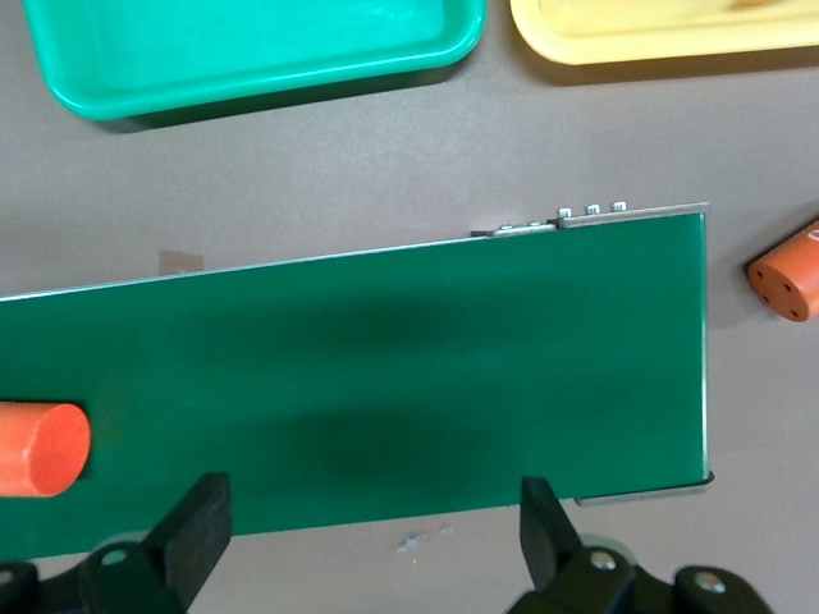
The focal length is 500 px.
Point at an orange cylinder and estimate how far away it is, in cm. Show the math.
Location: (44, 435)
Opposite edges: (45, 403), (45, 495)
Span in pixels = 495 - 403 = 92 px
Actual span ≈ 4.5 cm
Distance from the camera = focal length · actual span / span in pixels = 500 · 4.5 / 92 = 24.5 cm
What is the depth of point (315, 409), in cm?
26.4
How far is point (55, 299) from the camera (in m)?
0.252
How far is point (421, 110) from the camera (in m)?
0.305
